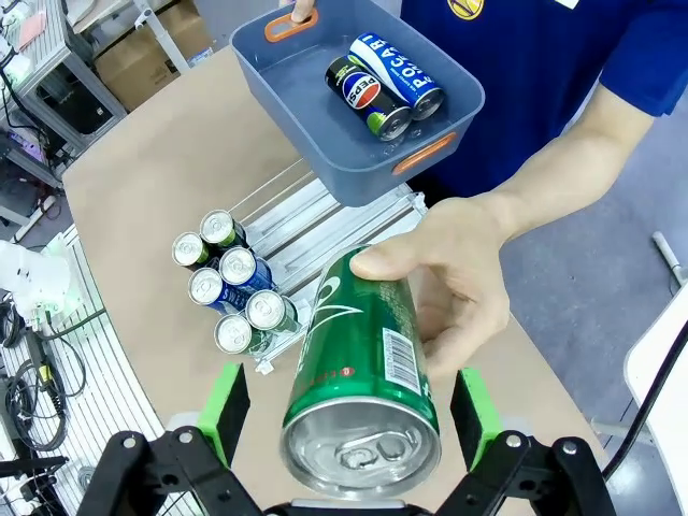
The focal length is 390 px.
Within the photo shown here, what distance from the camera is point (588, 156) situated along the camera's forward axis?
326 mm

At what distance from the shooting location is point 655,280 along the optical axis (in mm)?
1355

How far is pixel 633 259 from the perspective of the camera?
138.8 centimetres

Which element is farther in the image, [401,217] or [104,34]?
[104,34]

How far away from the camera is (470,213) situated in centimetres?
25.2

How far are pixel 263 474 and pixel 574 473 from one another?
1.964 feet

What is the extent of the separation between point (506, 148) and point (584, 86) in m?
0.161

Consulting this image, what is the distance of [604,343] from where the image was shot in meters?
1.331

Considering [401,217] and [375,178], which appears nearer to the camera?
[375,178]

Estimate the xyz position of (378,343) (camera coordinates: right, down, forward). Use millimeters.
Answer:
(14, 30, 148)

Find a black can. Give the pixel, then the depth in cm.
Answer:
(368, 97), 40.8 cm

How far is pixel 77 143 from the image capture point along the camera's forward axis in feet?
5.160

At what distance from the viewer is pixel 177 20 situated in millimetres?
1511

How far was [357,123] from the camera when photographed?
444 mm

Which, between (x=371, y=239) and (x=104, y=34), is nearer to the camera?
(x=371, y=239)

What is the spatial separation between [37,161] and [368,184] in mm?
2027

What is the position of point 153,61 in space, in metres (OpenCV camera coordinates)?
(-0.949, -1.025, 1.573)

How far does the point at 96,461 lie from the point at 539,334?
153.5 cm
